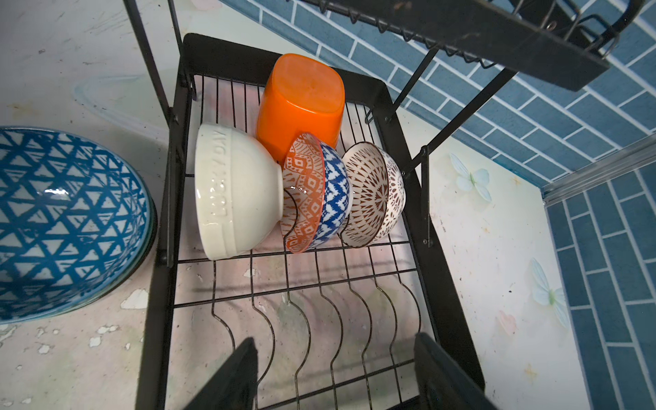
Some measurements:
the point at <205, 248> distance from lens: 17.7 centimetres
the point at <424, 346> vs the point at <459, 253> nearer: The point at <424, 346>
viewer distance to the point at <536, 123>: 47.1 centimetres
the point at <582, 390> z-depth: 35.8 centimetres
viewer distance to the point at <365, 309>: 28.3 centimetres
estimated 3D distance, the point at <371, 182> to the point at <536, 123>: 44.6 centimetres
